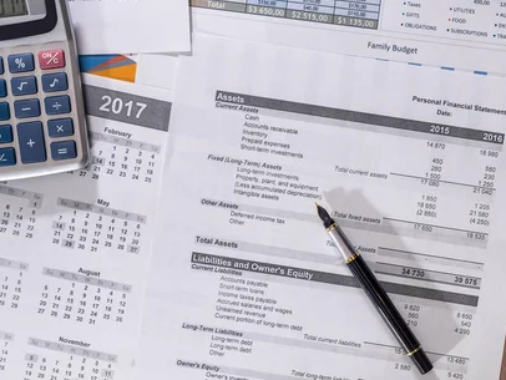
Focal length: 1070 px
Pixel (471,115) lies at a distance from the black pen near (375,293) of about 0.121 meters.
The black pen near (375,293) appears at a camera distance of 0.630 meters.
From the lens, pixel (191,80) is about 0.644 meters away.
